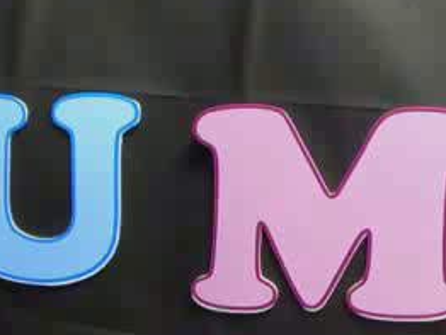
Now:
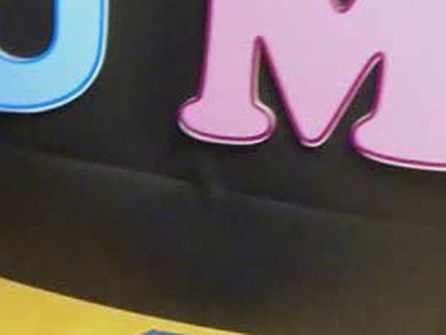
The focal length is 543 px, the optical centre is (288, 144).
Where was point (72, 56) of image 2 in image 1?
[89, 237]
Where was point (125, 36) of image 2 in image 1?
[137, 220]
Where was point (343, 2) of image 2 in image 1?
[332, 188]
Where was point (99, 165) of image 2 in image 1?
[117, 330]
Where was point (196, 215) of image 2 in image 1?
out of view
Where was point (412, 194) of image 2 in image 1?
out of view
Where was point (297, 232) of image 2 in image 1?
out of view
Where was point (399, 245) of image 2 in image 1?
out of view
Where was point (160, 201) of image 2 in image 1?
out of view
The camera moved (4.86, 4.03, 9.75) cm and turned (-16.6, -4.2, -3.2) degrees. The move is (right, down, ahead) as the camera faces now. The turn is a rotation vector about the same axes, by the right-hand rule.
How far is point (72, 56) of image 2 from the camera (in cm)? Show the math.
Match in image 1: (89, 237)
Lens distortion: too large to triangulate
Depth ≈ 64.5 cm
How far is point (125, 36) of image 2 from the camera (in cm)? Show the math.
Match in image 1: (137, 220)
Lens distortion: too large to triangulate
Depth ≈ 63.5 cm
